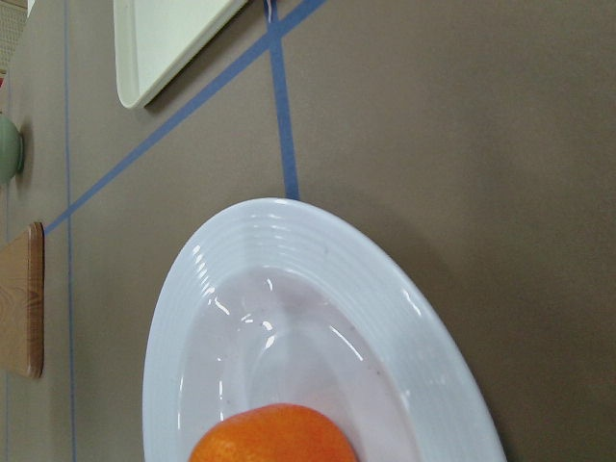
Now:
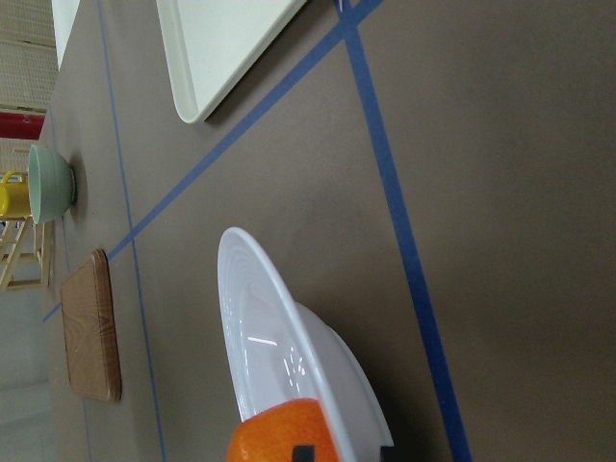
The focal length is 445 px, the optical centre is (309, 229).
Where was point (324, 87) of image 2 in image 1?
[249, 91]
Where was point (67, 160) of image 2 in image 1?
[18, 128]
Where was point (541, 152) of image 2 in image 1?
[408, 179]
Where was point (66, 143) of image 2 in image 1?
[19, 112]
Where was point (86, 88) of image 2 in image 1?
[43, 57]
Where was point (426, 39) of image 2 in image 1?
[334, 61]
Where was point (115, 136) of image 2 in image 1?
[65, 110]
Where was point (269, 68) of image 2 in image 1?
[205, 66]
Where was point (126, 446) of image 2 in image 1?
[41, 423]
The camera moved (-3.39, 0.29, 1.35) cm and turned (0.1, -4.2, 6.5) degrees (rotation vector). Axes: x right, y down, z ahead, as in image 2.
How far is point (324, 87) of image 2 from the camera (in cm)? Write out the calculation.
Match in image 1: (249, 91)
Lens distortion: small
Without the rotation = (249, 91) rotated by (-0.1, 4.2, -6.5) degrees = (267, 99)
Shift in x = 267 - 324 = -57 px
Pixels from centre = 267 - 309 = -42 px
Depth = (focal length · move right - pixels from centre · move ahead) / shift = (445 · (-3.39) - (-42) · 1.35) / (-57) = (-1508.55 - (-56.7)) / (-57) = -1451.85 / (-57) = 25.5 cm
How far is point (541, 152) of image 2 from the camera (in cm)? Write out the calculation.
Match in image 1: (408, 179)
Lens distortion: small
Without the rotation = (408, 179) rotated by (-0.1, 4.2, -6.5) degrees = (436, 166)
Shift in x = 436 - 541 = -105 px
Pixels from centre = 436 - 309 = 127 px
Depth = (focal length · move right - pixels from centre · move ahead) / shift = (445 · (-3.39) - 127 · 1.35) / (-105) = (-1508.55 - 171.45) / (-105) = -1680 / (-105) = 16.0 cm
